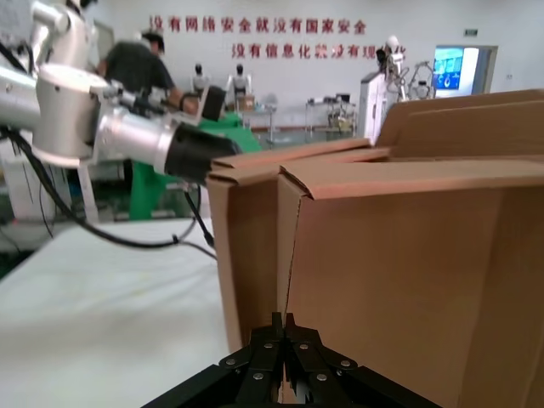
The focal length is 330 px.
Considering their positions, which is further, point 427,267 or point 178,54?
point 178,54

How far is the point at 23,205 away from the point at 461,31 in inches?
229.72

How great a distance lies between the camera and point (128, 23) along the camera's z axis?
4691 mm

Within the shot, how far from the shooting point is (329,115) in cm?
524.9

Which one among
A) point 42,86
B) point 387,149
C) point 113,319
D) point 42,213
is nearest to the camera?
point 387,149

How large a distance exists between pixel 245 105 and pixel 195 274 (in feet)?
15.757

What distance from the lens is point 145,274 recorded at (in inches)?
22.43

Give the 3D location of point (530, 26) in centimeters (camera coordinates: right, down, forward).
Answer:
(382.7, -266.8, 491.1)

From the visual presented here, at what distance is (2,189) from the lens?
2.261m

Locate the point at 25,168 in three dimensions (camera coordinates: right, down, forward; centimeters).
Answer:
(-140.1, -20.9, 185.5)

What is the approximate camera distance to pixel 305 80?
5.069 meters

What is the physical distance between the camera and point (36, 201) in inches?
75.79

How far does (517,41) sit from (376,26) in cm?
215.8

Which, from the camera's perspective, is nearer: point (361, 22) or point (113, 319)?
point (113, 319)

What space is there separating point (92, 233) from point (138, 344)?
178 millimetres

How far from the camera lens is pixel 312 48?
4.937 m

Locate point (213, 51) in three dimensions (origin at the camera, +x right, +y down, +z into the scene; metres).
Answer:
(-0.883, -2.273, 4.873)

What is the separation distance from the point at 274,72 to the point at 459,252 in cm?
519.9

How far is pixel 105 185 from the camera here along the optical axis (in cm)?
345.6

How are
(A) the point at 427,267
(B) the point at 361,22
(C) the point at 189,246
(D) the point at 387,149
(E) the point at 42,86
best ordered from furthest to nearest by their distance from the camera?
(B) the point at 361,22, (C) the point at 189,246, (E) the point at 42,86, (D) the point at 387,149, (A) the point at 427,267

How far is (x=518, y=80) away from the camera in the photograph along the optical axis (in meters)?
5.158

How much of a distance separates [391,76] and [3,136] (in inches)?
143.04

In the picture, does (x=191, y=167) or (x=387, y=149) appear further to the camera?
(x=191, y=167)
